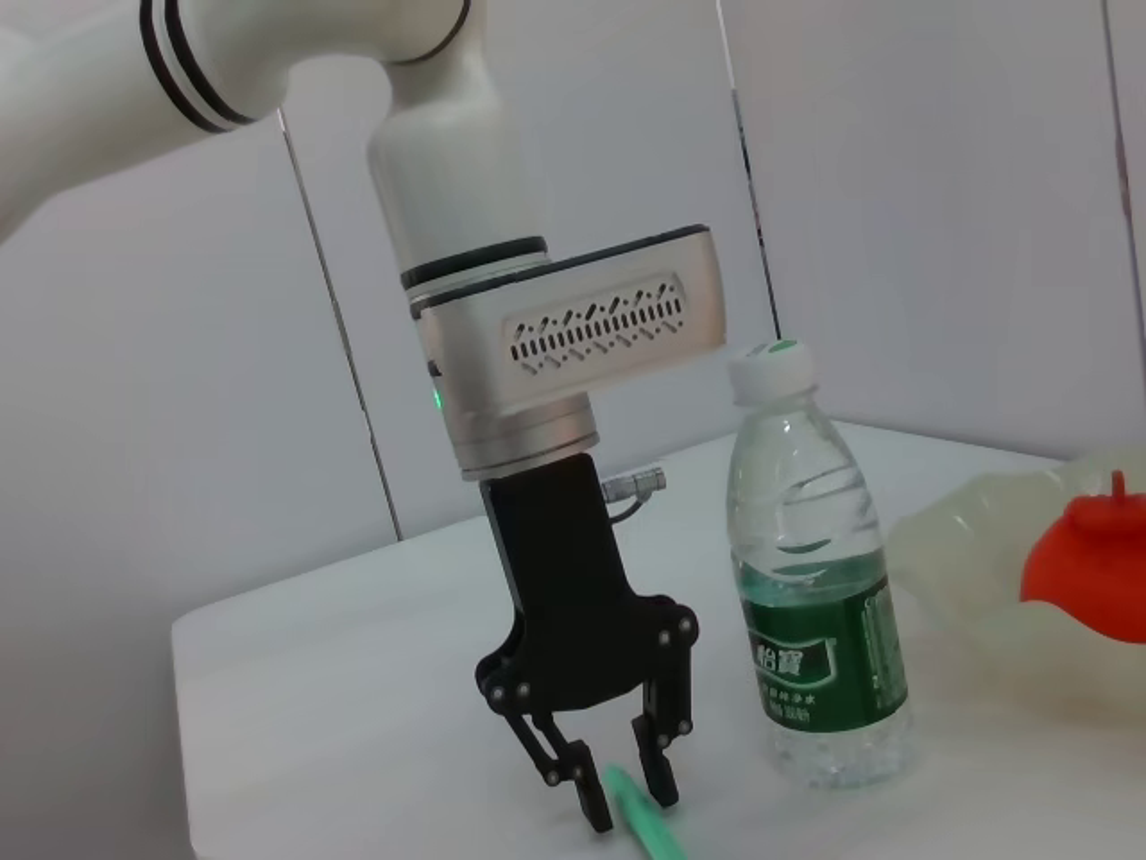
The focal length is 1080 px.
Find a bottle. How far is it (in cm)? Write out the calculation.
Location: (808, 593)
Edges: (770, 344), (848, 785)
Apparent size = √((848 - 770)² + (785 - 344)²) = 448 px
Actual size ≈ 17.7 cm
Depth = focal length · actual size / apparent size = 1080 · 17.7 / 448 = 42.7 cm
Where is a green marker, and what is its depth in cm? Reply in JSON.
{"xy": [641, 817], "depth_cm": 42.5}
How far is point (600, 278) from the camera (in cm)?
37.0
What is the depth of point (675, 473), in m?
0.977
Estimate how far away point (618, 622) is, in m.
0.406
